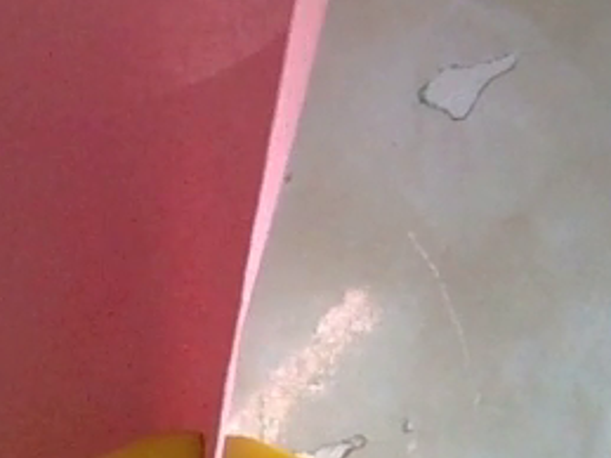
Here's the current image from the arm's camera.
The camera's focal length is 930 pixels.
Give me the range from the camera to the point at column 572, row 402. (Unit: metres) 0.137 metres
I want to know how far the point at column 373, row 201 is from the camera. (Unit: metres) 0.120 metres
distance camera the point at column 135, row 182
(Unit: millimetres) 103 millimetres
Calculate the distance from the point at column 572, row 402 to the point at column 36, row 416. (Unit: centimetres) 7.6 centimetres
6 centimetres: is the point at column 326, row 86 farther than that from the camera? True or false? true
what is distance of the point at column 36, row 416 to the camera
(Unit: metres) 0.098 metres
